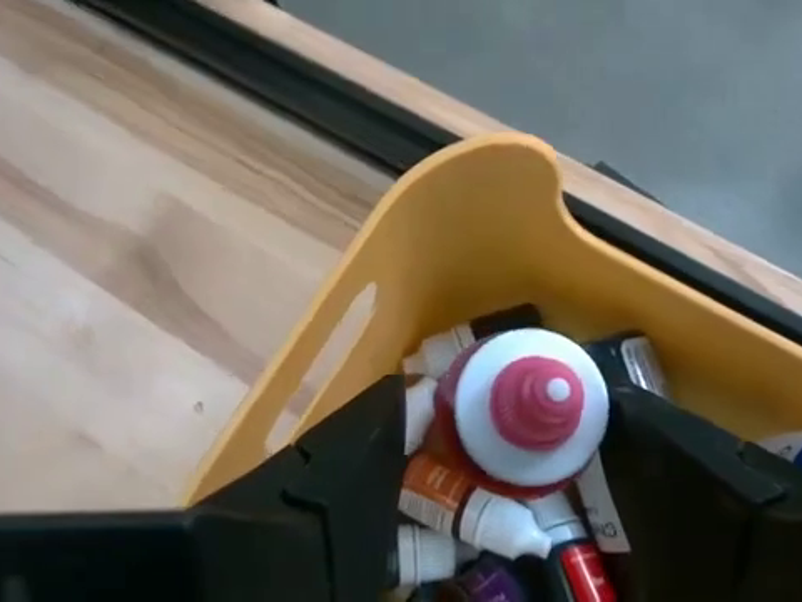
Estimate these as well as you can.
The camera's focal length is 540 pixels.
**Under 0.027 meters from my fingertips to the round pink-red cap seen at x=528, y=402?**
yes

